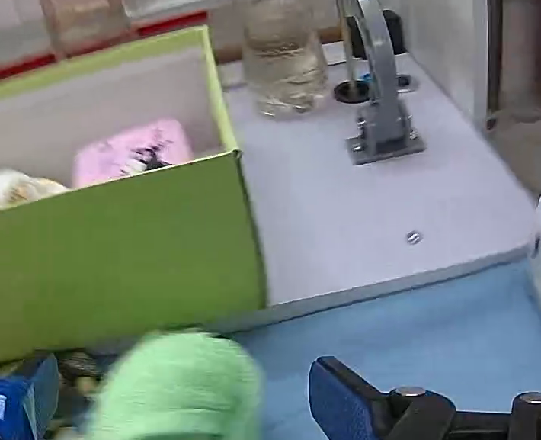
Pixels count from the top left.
What depth would a depth sensor at the camera report for the rolled green towel at pixel (x=171, y=435), in inches?
6.1 inches
Quick sanity check: the green box at pixel (x=42, y=274) more than 5.1 inches out from the camera?
yep
Pixel (x=400, y=361) is how far from the camera, in inches?
10.0 inches
